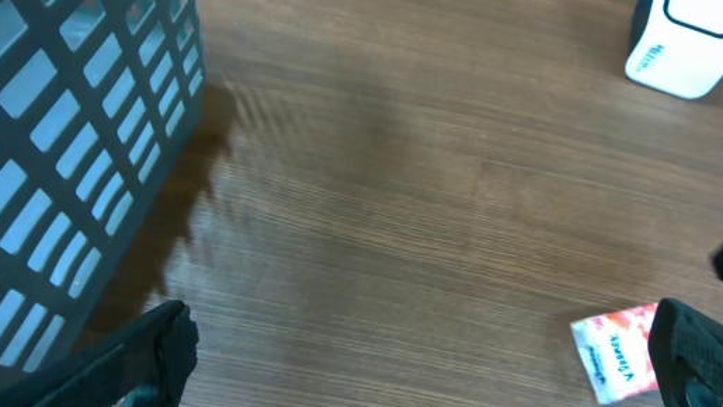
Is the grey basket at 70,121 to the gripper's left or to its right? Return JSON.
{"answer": "left"}
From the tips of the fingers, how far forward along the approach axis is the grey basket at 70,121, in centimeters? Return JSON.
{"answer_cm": 11.0}
